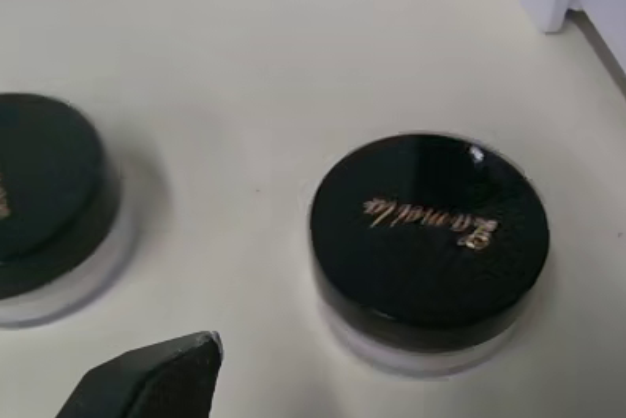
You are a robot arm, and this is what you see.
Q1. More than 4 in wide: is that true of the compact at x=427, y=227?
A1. No.

